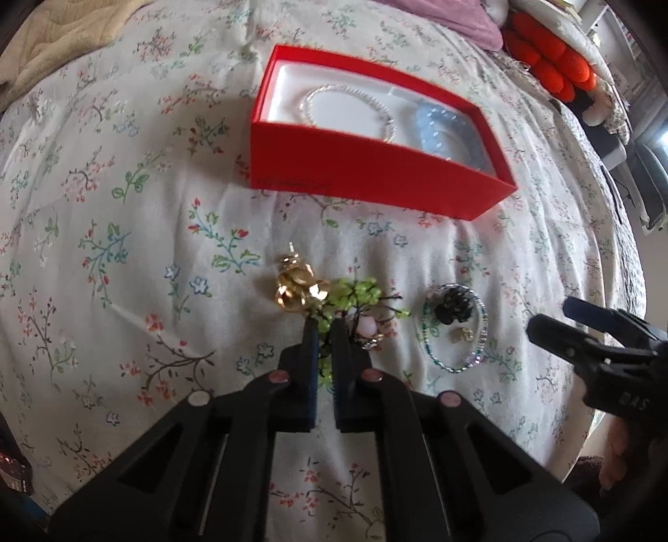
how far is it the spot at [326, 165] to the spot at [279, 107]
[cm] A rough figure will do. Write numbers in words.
five centimetres

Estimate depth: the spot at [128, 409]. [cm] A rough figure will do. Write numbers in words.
nine centimetres

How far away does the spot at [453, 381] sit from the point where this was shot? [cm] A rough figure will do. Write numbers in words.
fourteen centimetres

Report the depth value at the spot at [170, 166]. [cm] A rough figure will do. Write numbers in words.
thirteen centimetres

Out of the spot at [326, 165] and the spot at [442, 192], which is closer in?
the spot at [326, 165]

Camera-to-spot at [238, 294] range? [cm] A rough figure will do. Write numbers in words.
thirteen centimetres

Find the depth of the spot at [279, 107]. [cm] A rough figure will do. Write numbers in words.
thirteen centimetres

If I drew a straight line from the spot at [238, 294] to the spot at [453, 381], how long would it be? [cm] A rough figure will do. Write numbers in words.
fifteen centimetres

